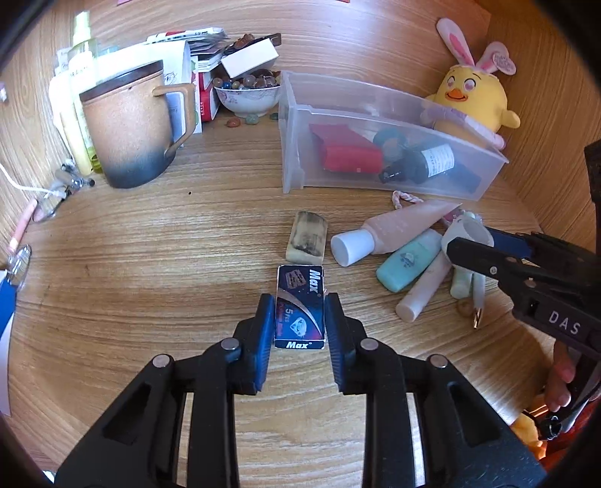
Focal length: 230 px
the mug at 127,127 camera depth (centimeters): 13.6
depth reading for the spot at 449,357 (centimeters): 11.4
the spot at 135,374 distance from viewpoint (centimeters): 9.0
